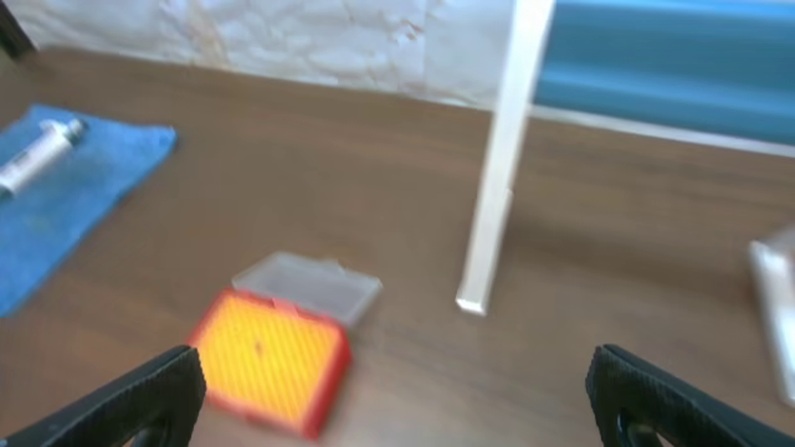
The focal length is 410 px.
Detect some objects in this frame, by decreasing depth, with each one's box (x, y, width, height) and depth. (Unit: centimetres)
1. white tube: [0, 119, 86, 76]; 58.4 cm
2. blue cloth: [0, 106, 176, 211]; 50.6 cm
3. clear plastic container: [232, 252, 149, 76]; 43.0 cm
4. silver metal object: [749, 227, 46, 180]; 40.6 cm
5. red and yellow box: [189, 291, 163, 147]; 32.9 cm
6. white post: [457, 0, 97, 315]; 24.0 cm

